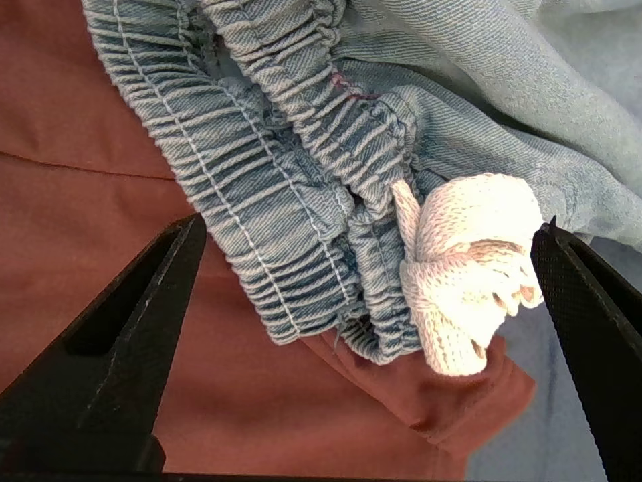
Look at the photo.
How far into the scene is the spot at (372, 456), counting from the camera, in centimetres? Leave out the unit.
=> 24.5
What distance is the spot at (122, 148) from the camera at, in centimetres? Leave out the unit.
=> 17.1
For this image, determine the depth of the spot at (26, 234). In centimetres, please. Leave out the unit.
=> 16.4
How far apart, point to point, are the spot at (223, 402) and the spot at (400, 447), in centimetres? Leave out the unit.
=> 10.9
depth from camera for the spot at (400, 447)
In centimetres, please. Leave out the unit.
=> 25.1
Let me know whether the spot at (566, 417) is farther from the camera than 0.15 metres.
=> Yes.
